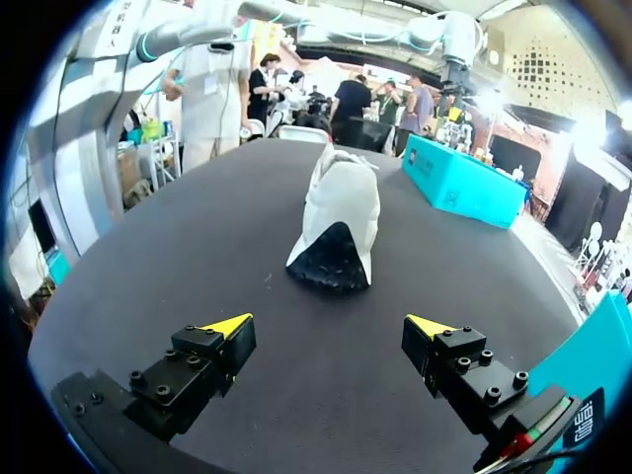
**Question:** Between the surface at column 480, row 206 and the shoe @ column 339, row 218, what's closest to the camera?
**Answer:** The shoe @ column 339, row 218

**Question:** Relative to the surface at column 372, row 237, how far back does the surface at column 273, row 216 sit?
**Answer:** 119 mm

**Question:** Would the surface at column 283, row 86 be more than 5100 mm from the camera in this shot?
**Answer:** No

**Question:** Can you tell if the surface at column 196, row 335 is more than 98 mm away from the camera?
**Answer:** No

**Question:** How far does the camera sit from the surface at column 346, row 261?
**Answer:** 187 mm

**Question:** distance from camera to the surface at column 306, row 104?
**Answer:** 2609 mm

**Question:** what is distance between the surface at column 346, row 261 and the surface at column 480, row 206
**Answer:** 462 mm

